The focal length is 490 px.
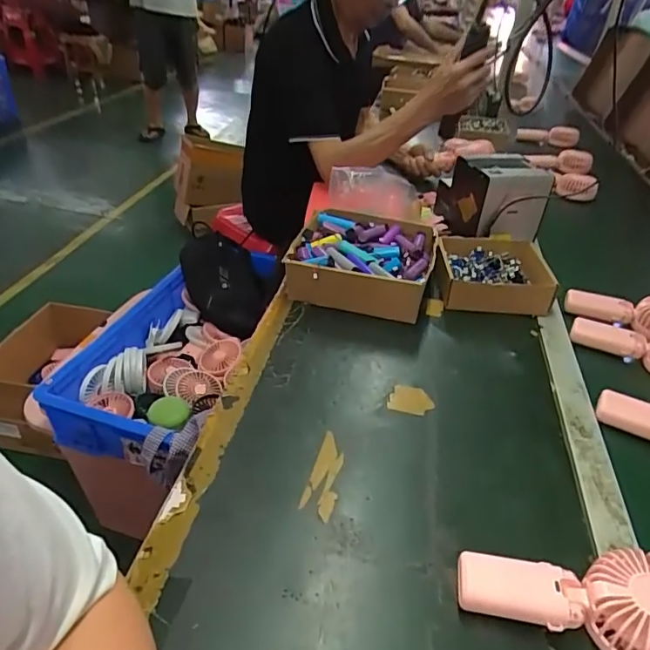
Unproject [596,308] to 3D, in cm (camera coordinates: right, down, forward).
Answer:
(42.0, -2.5, 76.2)

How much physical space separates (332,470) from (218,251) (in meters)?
0.745

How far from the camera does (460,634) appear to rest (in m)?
0.392

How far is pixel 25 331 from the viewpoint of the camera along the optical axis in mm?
1436

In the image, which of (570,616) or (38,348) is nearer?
(570,616)

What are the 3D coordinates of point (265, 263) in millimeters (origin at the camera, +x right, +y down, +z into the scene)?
(-141, -145, 1158)

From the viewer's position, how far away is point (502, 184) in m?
0.822

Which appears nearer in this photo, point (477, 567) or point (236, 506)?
point (477, 567)

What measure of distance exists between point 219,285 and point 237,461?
2.204ft

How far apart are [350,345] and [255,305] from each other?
1.576ft

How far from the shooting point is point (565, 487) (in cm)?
50.6

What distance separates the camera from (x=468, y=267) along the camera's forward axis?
2.640 feet

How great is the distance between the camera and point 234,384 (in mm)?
603

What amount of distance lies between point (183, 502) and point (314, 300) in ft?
1.161

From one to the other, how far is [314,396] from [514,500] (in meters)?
0.242

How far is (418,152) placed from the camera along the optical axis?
110.4 cm

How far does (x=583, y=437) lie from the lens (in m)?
0.557

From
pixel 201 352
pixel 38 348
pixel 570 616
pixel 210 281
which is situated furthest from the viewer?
pixel 38 348

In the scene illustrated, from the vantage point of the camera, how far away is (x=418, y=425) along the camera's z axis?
571mm

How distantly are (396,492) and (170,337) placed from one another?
70.6cm

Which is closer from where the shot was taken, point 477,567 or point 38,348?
point 477,567

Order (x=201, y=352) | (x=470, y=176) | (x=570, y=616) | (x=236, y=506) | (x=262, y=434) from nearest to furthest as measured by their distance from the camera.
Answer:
(x=570, y=616), (x=236, y=506), (x=262, y=434), (x=470, y=176), (x=201, y=352)

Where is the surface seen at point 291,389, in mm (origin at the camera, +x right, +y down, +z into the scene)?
(-41, 79, 596)
